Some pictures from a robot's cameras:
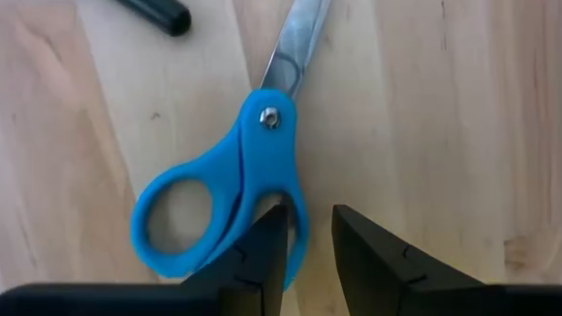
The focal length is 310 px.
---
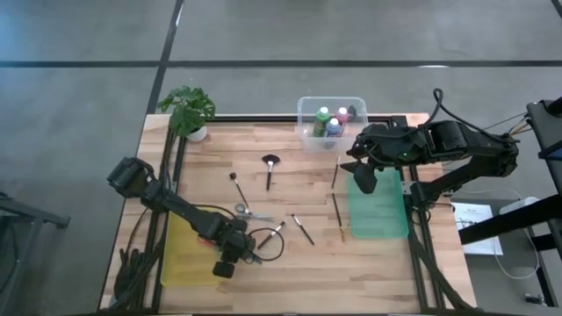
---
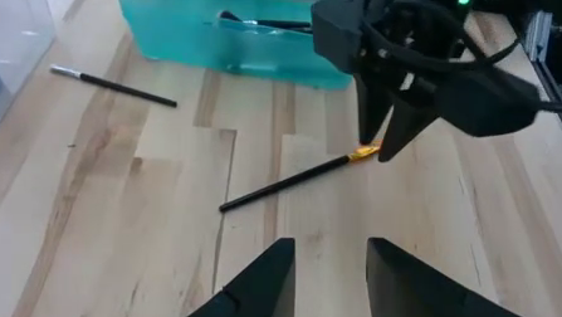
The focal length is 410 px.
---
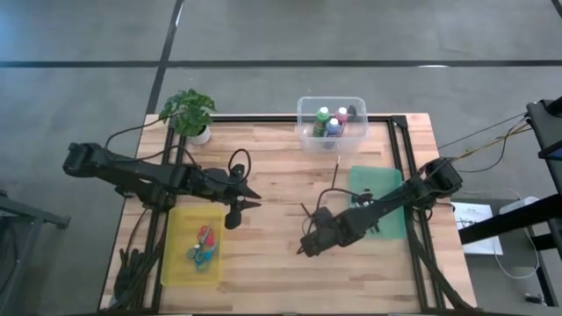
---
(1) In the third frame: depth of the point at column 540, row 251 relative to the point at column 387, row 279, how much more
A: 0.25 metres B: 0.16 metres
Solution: A
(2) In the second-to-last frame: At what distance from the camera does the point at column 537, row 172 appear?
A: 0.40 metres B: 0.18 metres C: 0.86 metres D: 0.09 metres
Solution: A
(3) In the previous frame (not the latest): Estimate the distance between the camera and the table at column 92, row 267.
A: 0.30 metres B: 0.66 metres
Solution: A
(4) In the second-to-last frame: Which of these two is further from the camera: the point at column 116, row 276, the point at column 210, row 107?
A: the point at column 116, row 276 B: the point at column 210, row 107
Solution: B
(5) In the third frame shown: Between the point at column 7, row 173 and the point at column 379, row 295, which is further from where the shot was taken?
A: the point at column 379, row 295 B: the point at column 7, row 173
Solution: B
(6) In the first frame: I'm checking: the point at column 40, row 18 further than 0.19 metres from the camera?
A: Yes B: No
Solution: B
